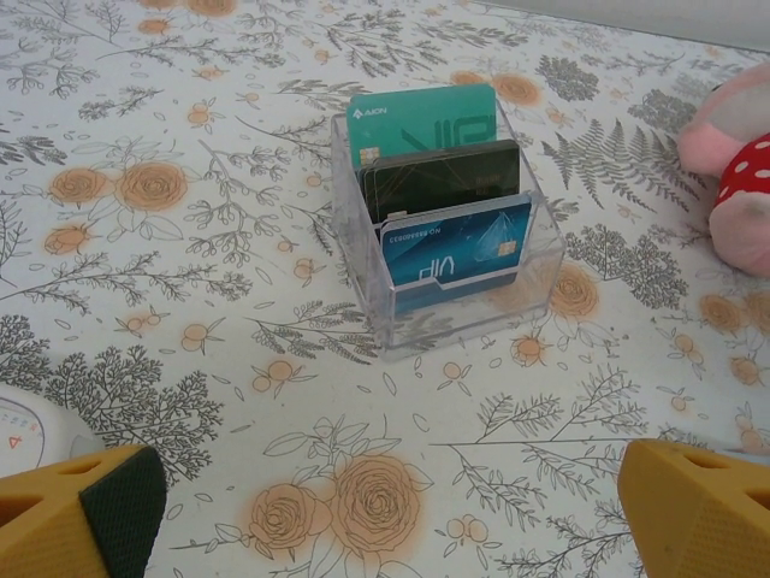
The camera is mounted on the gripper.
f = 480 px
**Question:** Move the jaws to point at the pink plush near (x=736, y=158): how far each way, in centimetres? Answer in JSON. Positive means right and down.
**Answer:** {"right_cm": 24.3, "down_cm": -1.4}

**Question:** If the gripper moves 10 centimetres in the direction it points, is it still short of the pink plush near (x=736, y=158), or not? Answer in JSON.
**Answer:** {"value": true}

